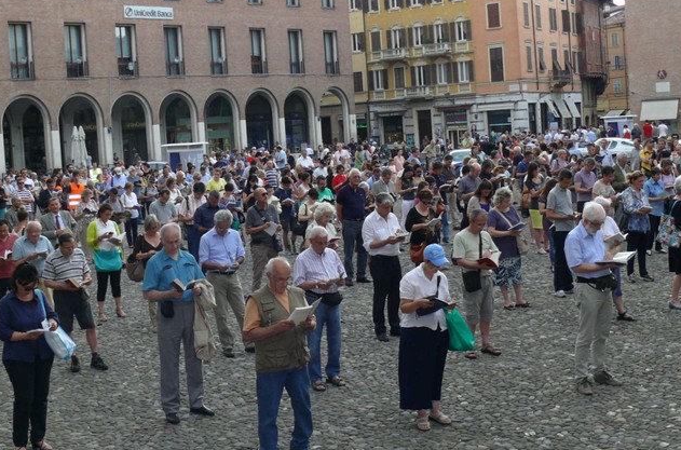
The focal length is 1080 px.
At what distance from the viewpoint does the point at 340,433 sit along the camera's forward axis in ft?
29.7

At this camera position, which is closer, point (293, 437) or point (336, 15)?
point (293, 437)

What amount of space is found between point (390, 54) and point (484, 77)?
22.2 feet

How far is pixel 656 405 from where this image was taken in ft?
30.5

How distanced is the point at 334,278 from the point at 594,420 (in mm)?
2784

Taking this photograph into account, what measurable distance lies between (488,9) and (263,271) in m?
54.5

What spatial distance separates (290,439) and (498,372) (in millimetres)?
2881

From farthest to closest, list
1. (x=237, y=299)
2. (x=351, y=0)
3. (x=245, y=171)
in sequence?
(x=351, y=0), (x=245, y=171), (x=237, y=299)

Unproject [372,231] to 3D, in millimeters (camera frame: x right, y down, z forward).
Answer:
(371, 74, 12327)

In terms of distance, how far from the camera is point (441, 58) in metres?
69.3

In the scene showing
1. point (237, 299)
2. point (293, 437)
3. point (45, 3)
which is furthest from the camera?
point (45, 3)

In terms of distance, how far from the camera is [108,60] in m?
51.0

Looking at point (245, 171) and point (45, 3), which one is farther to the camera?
point (45, 3)

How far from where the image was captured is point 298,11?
57.9m

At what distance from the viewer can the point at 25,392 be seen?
8869 mm

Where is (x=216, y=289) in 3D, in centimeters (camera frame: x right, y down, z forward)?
(-141, 74, 1232)

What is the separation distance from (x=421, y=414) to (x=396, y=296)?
140 inches

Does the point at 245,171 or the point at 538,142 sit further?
the point at 538,142

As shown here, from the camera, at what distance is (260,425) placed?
26.6 ft

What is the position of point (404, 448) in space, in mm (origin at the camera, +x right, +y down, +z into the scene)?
(505, 1770, 8569)

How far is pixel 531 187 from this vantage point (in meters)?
18.5

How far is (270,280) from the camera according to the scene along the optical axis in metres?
8.34

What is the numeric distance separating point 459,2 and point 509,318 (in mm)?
57421
